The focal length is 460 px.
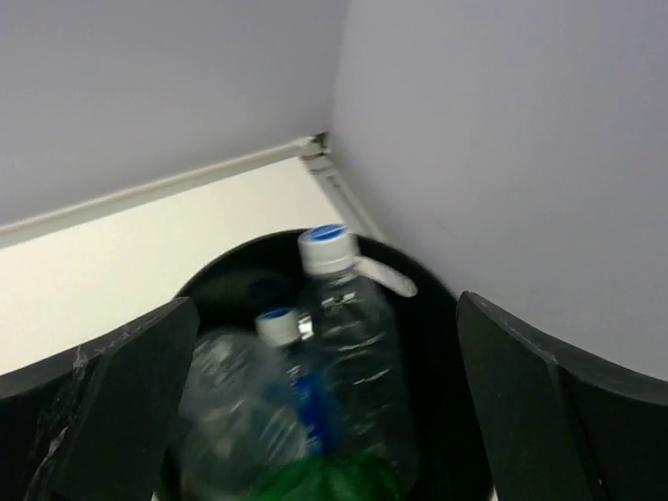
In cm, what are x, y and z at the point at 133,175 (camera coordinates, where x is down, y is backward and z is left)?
(-9.7, -59.1, 25.8)

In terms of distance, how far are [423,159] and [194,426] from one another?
0.40m

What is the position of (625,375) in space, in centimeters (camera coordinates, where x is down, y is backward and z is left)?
(2.2, -8.1, -5.2)

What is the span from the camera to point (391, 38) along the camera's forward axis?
507mm

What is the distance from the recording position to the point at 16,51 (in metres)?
0.41

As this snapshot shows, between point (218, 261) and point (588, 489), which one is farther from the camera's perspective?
point (218, 261)

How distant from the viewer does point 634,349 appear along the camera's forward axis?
1.232ft

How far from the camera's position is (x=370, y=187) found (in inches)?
25.93

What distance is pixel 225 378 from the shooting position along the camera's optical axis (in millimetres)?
243

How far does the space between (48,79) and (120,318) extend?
0.828 feet

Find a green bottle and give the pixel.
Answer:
[317, 491]

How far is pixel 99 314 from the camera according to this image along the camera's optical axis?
503 mm

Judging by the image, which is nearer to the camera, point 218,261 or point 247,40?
point 218,261

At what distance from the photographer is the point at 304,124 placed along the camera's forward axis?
2.229 ft

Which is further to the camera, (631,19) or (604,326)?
(604,326)

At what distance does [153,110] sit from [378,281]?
377 mm

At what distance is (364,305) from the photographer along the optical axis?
0.927 feet

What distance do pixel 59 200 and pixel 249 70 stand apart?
0.926 feet
